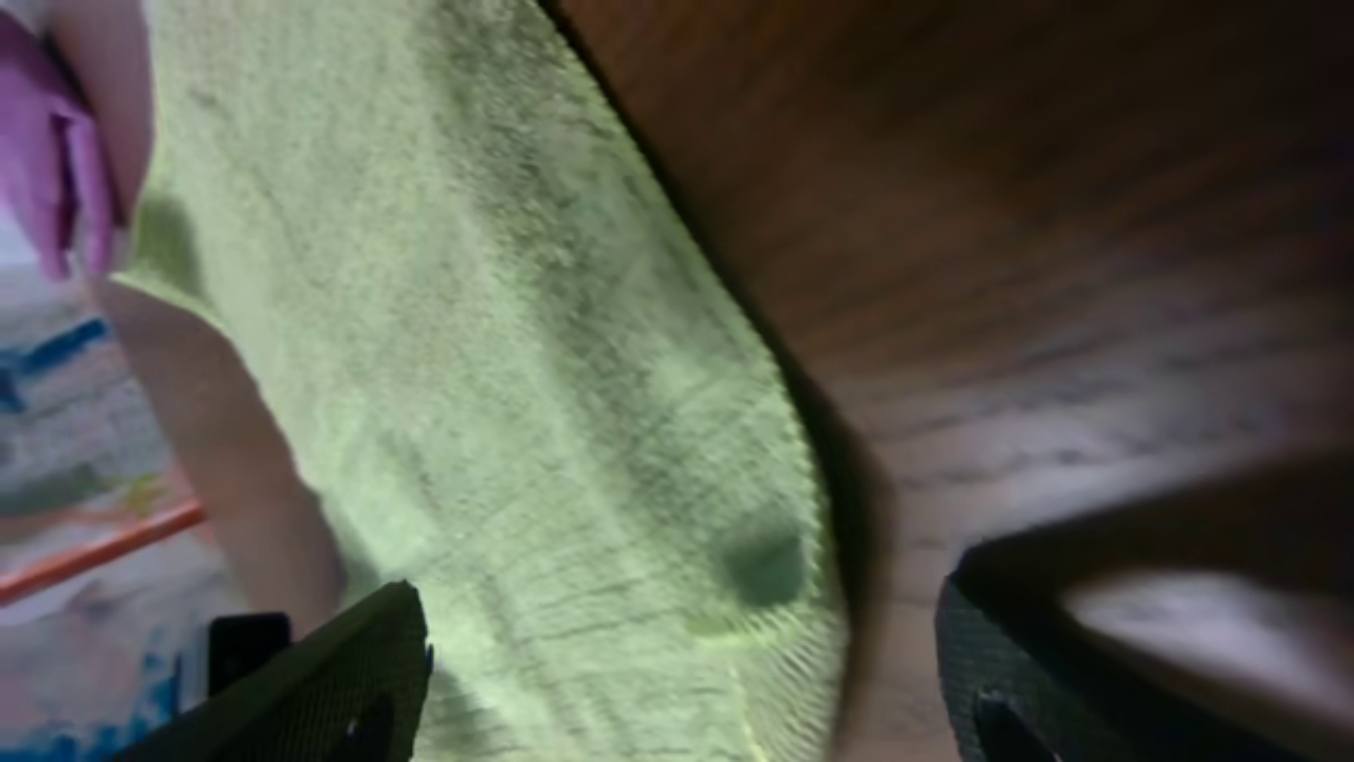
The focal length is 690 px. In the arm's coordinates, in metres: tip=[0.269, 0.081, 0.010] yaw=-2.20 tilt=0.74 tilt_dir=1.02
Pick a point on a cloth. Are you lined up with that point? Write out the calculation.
Cloth: pixel (411, 223)
Where the gripper would land if lowered vertically: (762, 551)
Offset right in the image ≈ -0.104 m
Offset up in the image ≈ 0.033 m
Image right, in the arm's axes = (cos(yaw), sin(yaw)) = (cos(-2.20), sin(-2.20)) = (-0.589, -0.808)
Image up, in the arm's axes = (-sin(yaw), cos(yaw)) = (0.808, -0.589)
Move = offset right * image right + offset up * image up = -0.104 * (-0.589, -0.808) + 0.033 * (0.808, -0.589) = (0.088, 0.065) m
New position = tip + move = (0.269, 0.081) + (0.088, 0.065) = (0.357, 0.146) m
Distance to move = sqrt(0.088^2 + 0.065^2) = 0.109 m
Lined up (within 0.02 m)? 0.109 >= 0.02, so no
